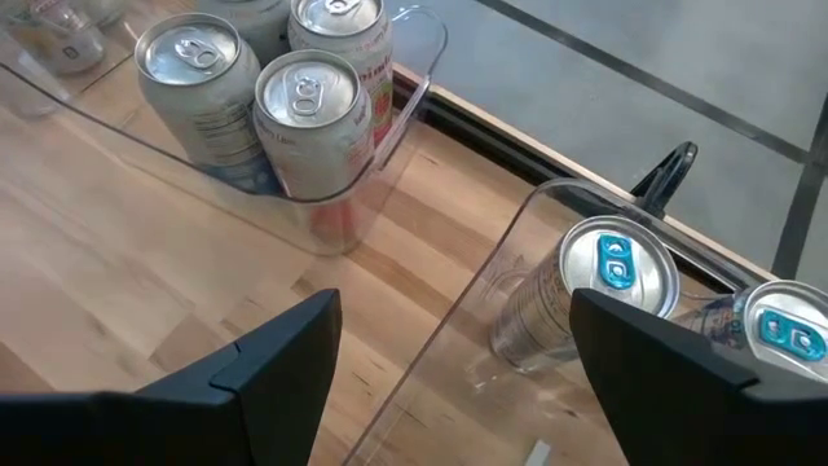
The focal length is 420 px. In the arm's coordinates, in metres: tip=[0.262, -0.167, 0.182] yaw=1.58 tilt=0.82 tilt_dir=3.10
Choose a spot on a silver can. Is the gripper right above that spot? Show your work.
Silver can: pixel (611, 258)
Where the gripper would land: (423, 388)
Error right in the image: about 0.074 m
Error up in the image: about 0.039 m
Image right, in the arm's axes = (cos(yaw), sin(yaw)) = (cos(1.58), sin(1.58)) = (-0.009, 1.000)
Image up, in the arm's axes = (-sin(yaw), cos(yaw)) = (-1.000, -0.009)
Move = error right * image right + error up * image up = 0.074 * (-0.009, 1.000) + 0.039 * (-1.000, -0.009) = (-0.040, 0.074) m
New position = tip + move = (0.262, -0.167) + (-0.040, 0.074) = (0.222, -0.093) m
Length of the move = sqrt((-0.040)^2 + 0.074^2) = 0.084 m
Lined up (within 0.02 m)? 0.084 >= 0.02, so no
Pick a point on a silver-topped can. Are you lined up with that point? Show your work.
Silver-topped can: pixel (766, 321)
Where the gripper would land: (423, 388)
Error right in the image: about 0.137 m
Error up in the image: about 0.013 m
Image right, in the arm's axes = (cos(yaw), sin(yaw)) = (cos(1.58), sin(1.58)) = (-0.009, 1.000)
Image up, in the arm's axes = (-sin(yaw), cos(yaw)) = (-1.000, -0.009)
Move = error right * image right + error up * image up = 0.137 * (-0.009, 1.000) + 0.013 * (-1.000, -0.009) = (-0.014, 0.137) m
New position = tip + move = (0.262, -0.167) + (-0.014, 0.137) = (0.248, -0.030) m
Length of the move = sqrt((-0.014)^2 + 0.137^2) = 0.138 m
Lined up (within 0.02 m)? 0.138 >= 0.02, so no
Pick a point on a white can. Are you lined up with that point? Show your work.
White can: pixel (312, 97)
Where the gripper would land: (423, 388)
Error right in the image: about -0.065 m
Error up in the image: about 0.130 m
Image right, in the arm's axes = (cos(yaw), sin(yaw)) = (cos(1.58), sin(1.58)) = (-0.009, 1.000)
Image up, in the arm's axes = (-sin(yaw), cos(yaw)) = (-1.000, -0.009)
Move = error right * image right + error up * image up = -0.065 * (-0.009, 1.000) + 0.130 * (-1.000, -0.009) = (-0.129, -0.066) m
New position = tip + move = (0.262, -0.167) + (-0.129, -0.066) = (0.133, -0.233) m
Length of the move = sqrt((-0.129)^2 + (-0.066)^2) = 0.145 m
Lined up (within 0.02 m)? 0.145 >= 0.02, so no
